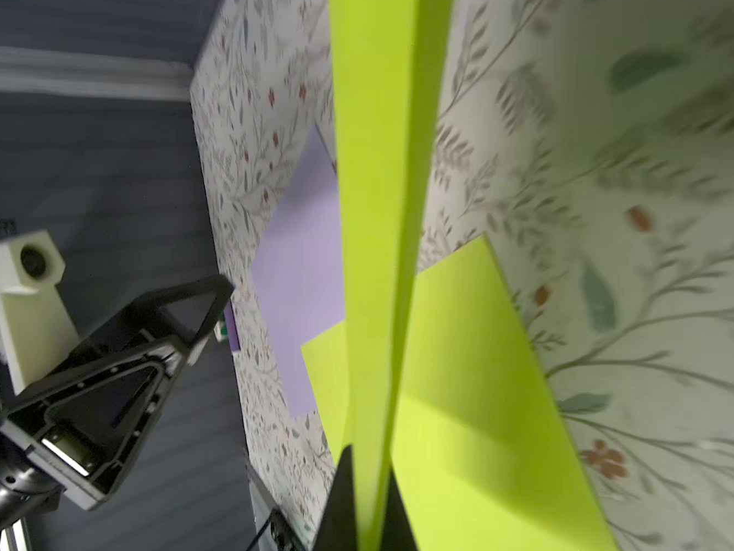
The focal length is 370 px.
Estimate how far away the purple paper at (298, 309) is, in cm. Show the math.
True span ≈ 26.2 cm
Edge pixels: (292, 177), (304, 414)
Span in the image = sqrt((304 - 292)^2 + (414 - 177)^2) = 237 px
Depth = focal length * true span / span in the image = 370 * 26.2 / 237 = 40.9 cm
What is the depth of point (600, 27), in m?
0.135
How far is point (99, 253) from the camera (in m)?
0.664
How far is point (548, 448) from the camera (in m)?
0.179
